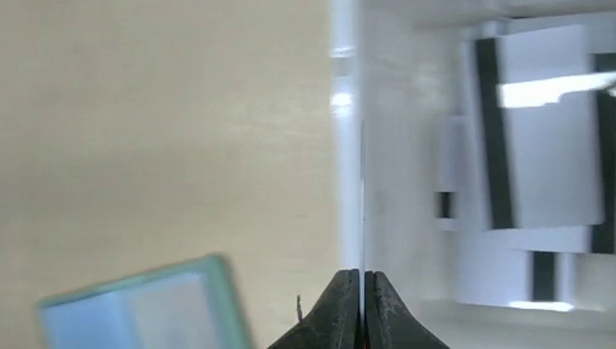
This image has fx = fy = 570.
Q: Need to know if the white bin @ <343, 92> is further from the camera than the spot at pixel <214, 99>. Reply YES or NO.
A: NO
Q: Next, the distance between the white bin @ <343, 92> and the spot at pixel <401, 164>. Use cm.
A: 5.2
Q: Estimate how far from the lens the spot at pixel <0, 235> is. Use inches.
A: 16.0
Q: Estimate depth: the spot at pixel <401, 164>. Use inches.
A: 9.5
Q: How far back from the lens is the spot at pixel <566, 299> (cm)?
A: 24.0
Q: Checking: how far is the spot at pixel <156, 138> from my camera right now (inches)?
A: 13.5
